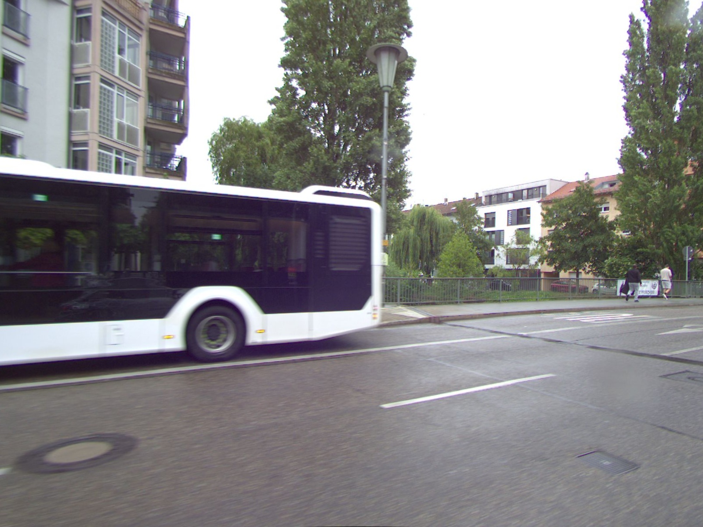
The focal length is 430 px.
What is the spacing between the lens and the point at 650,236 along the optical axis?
3677 centimetres

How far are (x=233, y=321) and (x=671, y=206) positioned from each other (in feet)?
129

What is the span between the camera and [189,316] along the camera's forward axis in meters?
7.03

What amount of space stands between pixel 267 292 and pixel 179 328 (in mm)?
1556

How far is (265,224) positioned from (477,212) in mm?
52629

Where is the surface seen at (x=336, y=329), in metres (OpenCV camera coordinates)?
(-0.28, 1.21, 8.29)

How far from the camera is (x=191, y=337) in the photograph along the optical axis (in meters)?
7.10

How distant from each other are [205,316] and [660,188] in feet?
131

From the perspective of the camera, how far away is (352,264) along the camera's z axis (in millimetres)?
8628

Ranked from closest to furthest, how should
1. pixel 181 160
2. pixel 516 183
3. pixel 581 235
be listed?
pixel 181 160
pixel 581 235
pixel 516 183

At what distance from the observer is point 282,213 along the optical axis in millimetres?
7935

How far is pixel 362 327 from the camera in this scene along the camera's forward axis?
28.2ft

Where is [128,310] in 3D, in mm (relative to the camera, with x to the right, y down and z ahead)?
(-3411, 694, 6678)

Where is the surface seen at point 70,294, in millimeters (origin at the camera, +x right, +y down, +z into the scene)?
(-4017, 428, 6276)

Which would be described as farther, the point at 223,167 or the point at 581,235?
the point at 581,235

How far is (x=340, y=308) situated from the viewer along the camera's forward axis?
834cm

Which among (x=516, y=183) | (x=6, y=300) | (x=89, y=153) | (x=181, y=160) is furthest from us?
(x=516, y=183)

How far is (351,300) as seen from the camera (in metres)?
8.47

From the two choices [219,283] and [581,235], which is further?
[581,235]

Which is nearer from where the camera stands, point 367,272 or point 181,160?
point 367,272

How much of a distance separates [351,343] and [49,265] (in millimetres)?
5434

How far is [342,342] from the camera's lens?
8792 mm

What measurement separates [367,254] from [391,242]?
0.57 meters
